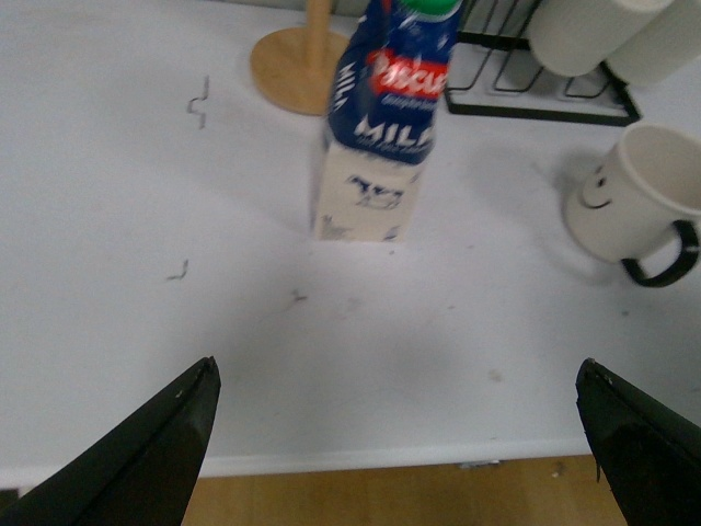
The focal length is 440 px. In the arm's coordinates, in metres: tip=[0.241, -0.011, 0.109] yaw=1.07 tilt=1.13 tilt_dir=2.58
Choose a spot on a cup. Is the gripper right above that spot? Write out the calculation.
Cup: at (639, 202)
Where the gripper would land: (310, 486)
Error right in the picture ≈ 0.223 m
Error up in the picture ≈ 0.185 m
Picture right, in the arm's axes = (cos(yaw), sin(yaw)) = (cos(1.07), sin(1.07)) = (0.480, 0.877)
Picture up, in the arm's axes = (-sin(yaw), cos(yaw)) = (-0.877, 0.480)
Move = error right × picture right + error up × picture up = 0.223 × (0.480, 0.877) + 0.185 × (-0.877, 0.480) = (-0.055, 0.284) m
Goal = tip + move = (0.241, -0.011) + (-0.055, 0.284) = (0.186, 0.273) m
Length of the move = √((-0.055)² + 0.284²) = 0.289 m
Lined up (within 0.02 m)? 0.289 ≥ 0.02, so no
